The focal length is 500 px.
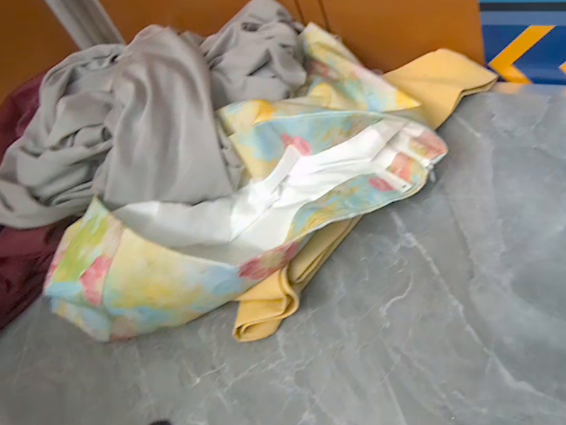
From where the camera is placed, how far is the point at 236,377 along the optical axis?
1.388ft

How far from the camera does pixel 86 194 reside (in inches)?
21.42

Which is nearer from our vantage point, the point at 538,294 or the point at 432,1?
the point at 538,294

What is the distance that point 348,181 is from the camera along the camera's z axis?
456 mm

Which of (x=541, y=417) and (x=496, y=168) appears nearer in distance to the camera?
(x=541, y=417)

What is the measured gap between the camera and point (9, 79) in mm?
810

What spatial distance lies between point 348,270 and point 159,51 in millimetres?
323

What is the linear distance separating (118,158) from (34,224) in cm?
9.8

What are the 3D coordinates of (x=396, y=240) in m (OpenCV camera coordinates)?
(0.102, 0.023, 0.438)

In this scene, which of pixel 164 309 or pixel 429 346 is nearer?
pixel 429 346

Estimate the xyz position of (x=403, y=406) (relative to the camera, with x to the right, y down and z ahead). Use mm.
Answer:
(86, 125, 349)

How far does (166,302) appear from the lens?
425 mm

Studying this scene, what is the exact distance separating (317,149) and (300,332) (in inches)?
5.86

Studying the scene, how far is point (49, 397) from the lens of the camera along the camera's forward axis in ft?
1.603

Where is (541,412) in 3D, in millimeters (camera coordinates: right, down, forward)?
(167, 123, 304)

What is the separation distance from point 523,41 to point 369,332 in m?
0.341

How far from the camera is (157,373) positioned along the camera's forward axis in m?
0.458

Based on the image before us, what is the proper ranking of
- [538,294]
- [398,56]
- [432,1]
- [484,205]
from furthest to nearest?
[398,56] > [432,1] > [484,205] > [538,294]

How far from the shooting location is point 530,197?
405 millimetres

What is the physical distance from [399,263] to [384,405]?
0.111 meters

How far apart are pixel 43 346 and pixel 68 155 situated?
0.160 meters

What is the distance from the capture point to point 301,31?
0.627 metres

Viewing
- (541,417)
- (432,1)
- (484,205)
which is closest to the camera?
(541,417)
